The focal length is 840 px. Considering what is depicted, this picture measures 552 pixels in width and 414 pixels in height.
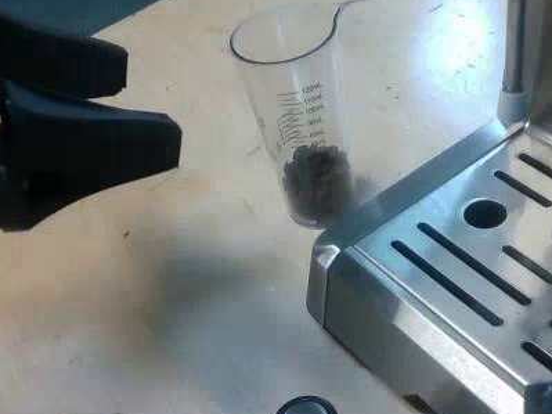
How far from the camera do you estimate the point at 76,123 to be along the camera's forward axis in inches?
12.68

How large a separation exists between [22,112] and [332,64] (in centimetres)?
16.1

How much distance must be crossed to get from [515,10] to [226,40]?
1.025 feet

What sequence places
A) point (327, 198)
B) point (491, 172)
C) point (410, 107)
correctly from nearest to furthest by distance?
1. point (491, 172)
2. point (327, 198)
3. point (410, 107)

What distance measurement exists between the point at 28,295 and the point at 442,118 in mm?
264

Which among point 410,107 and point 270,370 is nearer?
point 270,370

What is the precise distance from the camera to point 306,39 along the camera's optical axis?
1.441ft

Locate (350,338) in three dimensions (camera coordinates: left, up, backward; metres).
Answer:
(-0.035, -0.061, -0.389)

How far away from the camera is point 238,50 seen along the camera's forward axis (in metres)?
0.419

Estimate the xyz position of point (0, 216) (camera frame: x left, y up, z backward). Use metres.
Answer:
(0.099, -0.004, -0.311)

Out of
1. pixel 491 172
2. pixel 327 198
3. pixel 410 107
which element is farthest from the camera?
pixel 410 107

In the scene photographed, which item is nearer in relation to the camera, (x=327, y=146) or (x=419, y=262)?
(x=419, y=262)

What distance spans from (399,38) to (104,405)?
0.325 metres

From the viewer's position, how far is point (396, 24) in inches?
23.83

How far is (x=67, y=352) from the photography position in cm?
44.2

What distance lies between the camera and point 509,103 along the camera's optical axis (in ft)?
1.248

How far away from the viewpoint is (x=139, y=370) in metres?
0.424

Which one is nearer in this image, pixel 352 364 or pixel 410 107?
pixel 352 364

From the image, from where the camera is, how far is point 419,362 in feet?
1.131

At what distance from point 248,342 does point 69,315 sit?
0.106 metres

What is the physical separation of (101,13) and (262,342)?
0.874 metres

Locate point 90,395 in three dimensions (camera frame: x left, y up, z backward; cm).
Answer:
(9.2, -9.3, -41.9)

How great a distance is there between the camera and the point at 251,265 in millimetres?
461
